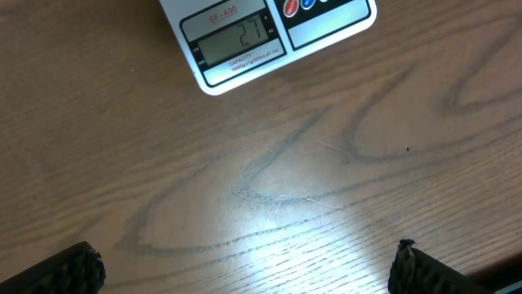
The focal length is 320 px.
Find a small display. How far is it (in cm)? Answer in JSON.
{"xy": [243, 36], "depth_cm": 24.7}
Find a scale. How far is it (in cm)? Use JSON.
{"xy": [252, 19], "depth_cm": 24.4}
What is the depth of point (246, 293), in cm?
29.2
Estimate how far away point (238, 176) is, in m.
0.28
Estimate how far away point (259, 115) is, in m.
0.27
